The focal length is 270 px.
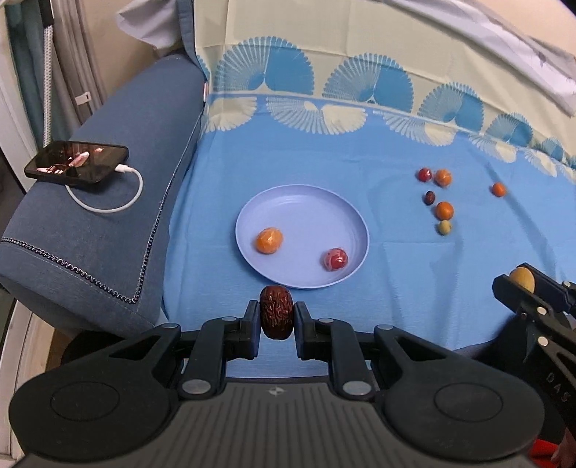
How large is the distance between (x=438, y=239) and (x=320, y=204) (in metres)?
0.222

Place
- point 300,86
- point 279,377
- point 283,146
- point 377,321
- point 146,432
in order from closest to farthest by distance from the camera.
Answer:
point 146,432 → point 279,377 → point 377,321 → point 283,146 → point 300,86

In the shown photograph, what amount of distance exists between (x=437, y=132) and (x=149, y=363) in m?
0.849

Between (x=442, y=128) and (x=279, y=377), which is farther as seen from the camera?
(x=442, y=128)

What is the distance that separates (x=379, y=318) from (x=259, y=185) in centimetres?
30.6

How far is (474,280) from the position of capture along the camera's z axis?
379 millimetres

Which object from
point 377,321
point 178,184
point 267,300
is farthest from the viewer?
point 178,184

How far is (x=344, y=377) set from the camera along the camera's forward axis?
6.4cm

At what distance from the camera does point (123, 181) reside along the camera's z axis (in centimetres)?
28.4

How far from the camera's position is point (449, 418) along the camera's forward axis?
4.2cm

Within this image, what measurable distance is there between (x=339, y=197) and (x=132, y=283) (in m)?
0.336

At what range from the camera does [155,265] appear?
33.0 cm

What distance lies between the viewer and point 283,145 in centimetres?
58.0

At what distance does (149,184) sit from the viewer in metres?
0.347

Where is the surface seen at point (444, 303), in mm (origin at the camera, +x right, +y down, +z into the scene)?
(236, 103, 353)

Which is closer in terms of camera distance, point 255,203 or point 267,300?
point 267,300

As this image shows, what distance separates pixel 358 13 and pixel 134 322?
80.0 cm

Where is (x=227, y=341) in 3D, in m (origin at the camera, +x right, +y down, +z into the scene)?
(-0.022, 0.039, 0.093)

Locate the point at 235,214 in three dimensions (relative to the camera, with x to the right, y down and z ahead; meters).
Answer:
(-0.085, -0.032, 0.439)

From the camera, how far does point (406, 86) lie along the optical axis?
2.129 feet

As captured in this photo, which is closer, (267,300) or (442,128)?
(267,300)

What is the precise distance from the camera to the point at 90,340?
0.807ft

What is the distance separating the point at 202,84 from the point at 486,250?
732 mm
